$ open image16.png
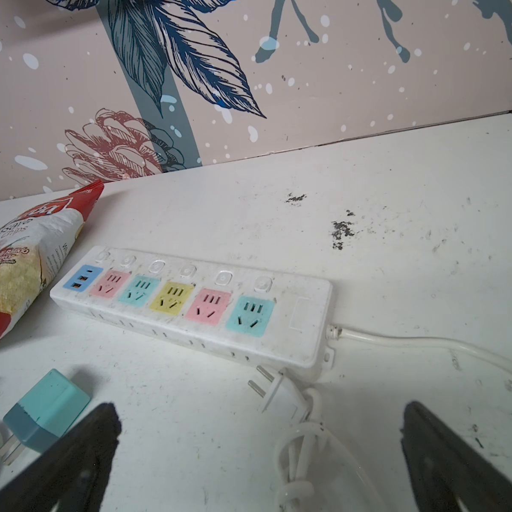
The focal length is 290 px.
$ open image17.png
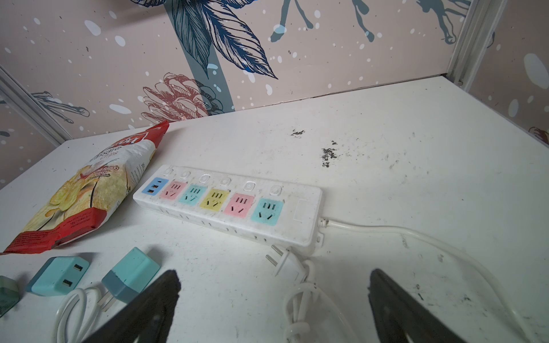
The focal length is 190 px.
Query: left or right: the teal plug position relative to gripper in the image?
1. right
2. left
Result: 2
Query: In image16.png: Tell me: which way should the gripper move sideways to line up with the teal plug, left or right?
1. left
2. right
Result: 1
